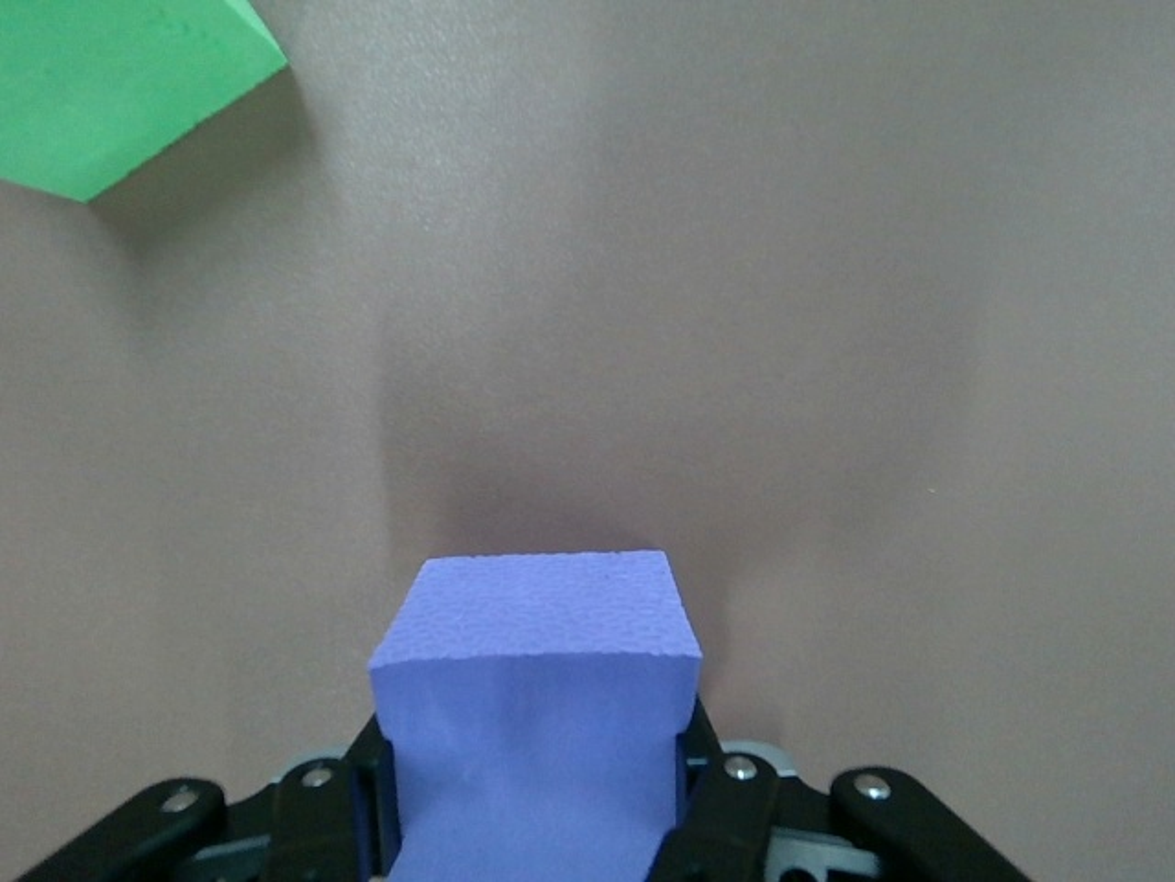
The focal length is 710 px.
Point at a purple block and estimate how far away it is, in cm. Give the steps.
Location: (537, 675)
Edges: (379, 716), (687, 716)
Size in pixels = 687 − 379 = 308 px
Real size ≈ 5.2 cm
Distance = focal length × real size ÷ size in pixels = 710 × 5.2 ÷ 308 = 12.0 cm
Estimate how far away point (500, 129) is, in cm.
16.7
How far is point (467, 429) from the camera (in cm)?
17.7
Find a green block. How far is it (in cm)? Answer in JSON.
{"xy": [107, 81], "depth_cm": 13.6}
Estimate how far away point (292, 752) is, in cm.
18.4
